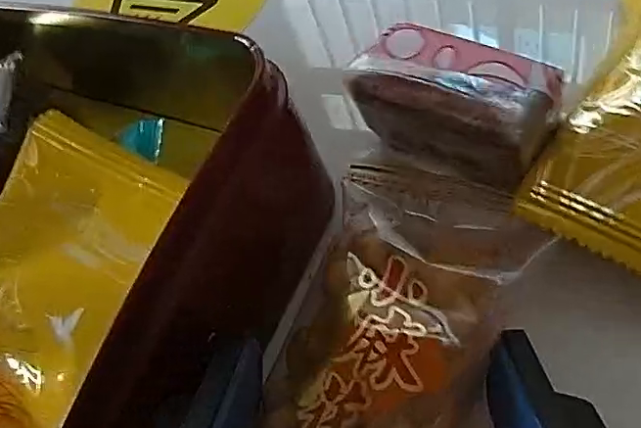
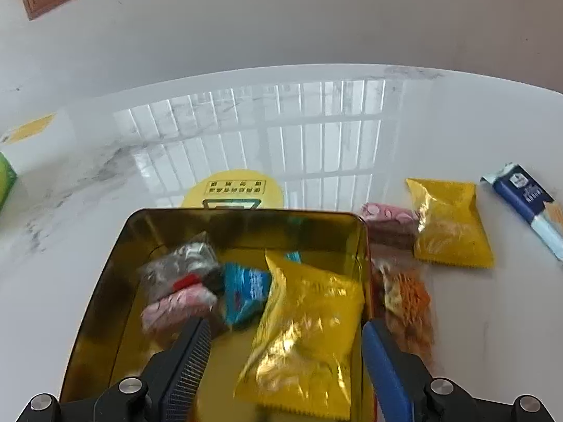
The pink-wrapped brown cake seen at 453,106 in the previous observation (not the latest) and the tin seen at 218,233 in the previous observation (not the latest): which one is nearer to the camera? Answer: The tin.
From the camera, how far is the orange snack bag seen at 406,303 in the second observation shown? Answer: 0.198 metres.
